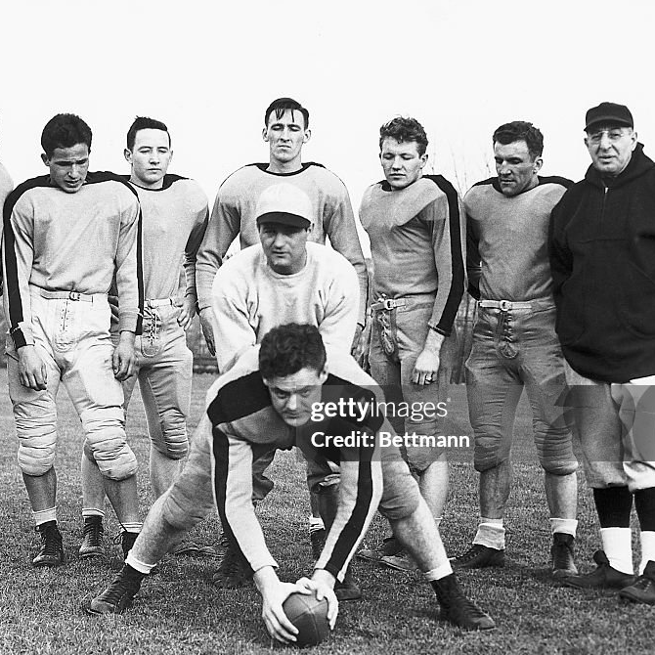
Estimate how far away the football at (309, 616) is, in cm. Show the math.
Edge pixels: (306, 593), (306, 647)
Actual size ≈ 23.7 cm
Size in pixels = 647 - 593 = 54 px
Focal length ≈ 1030 px
Distance from the camera = focal length · actual size / size in pixels = 1030 · 23.7 / 54 = 452.1 cm
